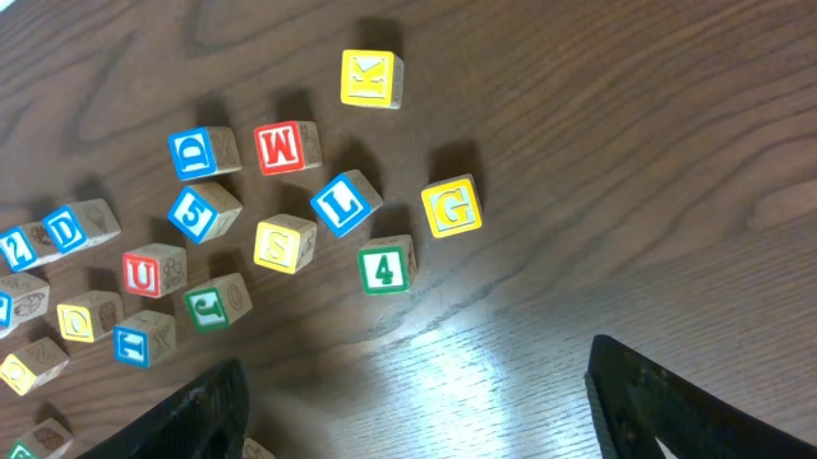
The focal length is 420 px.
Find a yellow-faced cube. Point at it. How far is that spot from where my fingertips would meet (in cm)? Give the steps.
Where the fingertips would meet: at (403, 379), depth ≈ 9.5 cm
Yellow-faced cube: at (285, 235), depth ≈ 26.8 cm
Ahead = object depth − fingertip depth = 26.8 − 9.5 = 17.3 cm
Right of the fingertips ≈ -7.7 cm
Down from the fingertips ≈ -3.0 cm
Distance = √(ahead² + right² + down²) = √(17.3² + (-7.7)² + (-3.0)²) = 19.2 cm
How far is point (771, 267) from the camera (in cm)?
24.4
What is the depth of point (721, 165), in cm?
23.7
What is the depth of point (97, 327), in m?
0.323
